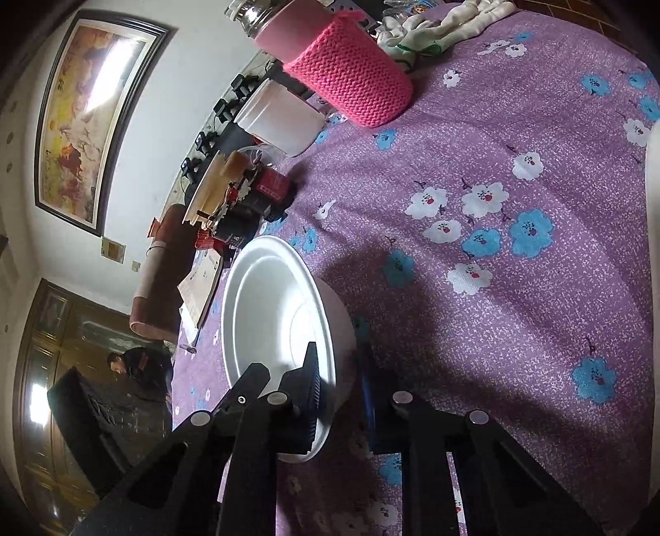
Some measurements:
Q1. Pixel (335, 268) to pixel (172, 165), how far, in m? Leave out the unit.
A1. 1.830

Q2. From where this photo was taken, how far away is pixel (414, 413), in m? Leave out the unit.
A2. 0.069

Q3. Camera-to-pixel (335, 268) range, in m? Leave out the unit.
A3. 0.182

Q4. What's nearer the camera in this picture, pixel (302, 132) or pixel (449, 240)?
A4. pixel (449, 240)

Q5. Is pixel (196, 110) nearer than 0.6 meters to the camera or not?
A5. Nope

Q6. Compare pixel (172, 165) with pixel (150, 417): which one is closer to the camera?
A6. pixel (172, 165)

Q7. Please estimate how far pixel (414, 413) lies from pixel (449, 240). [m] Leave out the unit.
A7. 0.090

